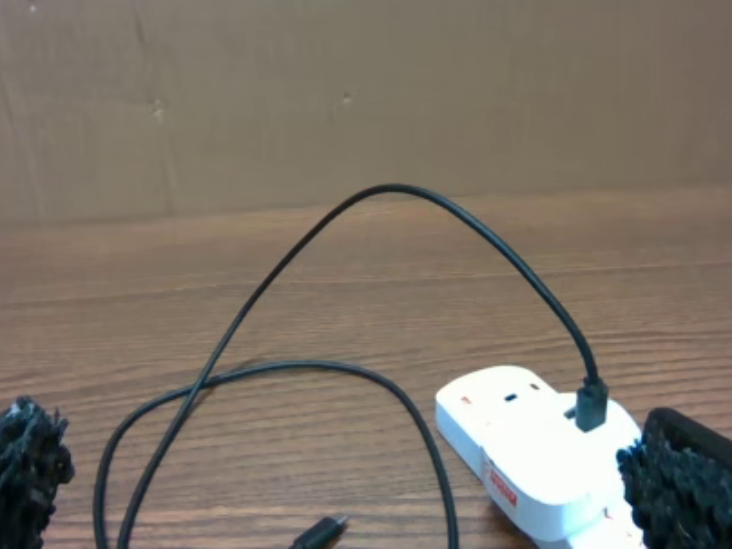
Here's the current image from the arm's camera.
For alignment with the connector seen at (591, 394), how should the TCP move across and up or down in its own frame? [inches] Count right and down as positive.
[4.0, 4.1]
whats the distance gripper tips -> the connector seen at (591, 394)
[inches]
7.6
